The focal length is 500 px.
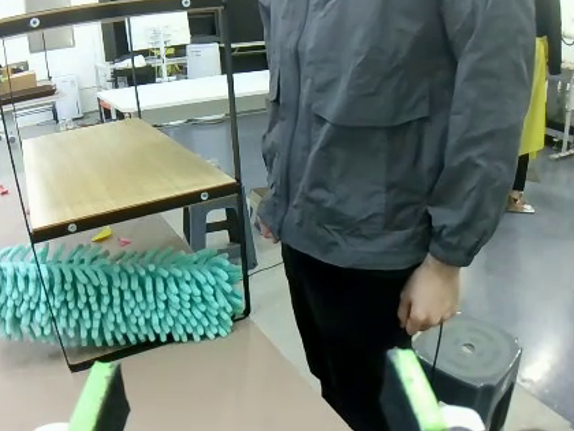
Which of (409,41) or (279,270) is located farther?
(279,270)

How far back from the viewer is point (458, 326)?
4.060 feet

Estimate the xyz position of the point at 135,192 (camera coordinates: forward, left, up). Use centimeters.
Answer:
(46.5, 14.7, 2.3)

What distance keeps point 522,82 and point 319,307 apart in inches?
18.21

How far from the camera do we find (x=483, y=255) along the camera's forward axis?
7.879 ft

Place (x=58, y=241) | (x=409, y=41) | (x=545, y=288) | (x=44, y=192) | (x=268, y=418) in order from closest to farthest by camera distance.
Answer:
(x=268, y=418) < (x=44, y=192) < (x=409, y=41) < (x=58, y=241) < (x=545, y=288)

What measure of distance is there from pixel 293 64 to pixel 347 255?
0.896 ft

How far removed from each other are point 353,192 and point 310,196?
0.068 metres

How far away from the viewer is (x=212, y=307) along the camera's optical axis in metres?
0.508

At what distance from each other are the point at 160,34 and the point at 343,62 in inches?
208.84

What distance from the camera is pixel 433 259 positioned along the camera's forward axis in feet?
1.885

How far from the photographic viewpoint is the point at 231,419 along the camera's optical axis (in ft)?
1.333

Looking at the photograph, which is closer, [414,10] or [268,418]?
[268,418]

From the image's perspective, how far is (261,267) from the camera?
2.432 metres

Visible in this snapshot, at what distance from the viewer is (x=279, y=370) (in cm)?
46.8

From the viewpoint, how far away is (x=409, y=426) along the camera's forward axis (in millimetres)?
111

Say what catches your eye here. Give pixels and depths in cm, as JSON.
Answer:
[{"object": "duster", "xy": [112, 292], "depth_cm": 47.1}]

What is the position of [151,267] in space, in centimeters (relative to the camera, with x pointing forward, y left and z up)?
(49.4, 14.0, -5.4)
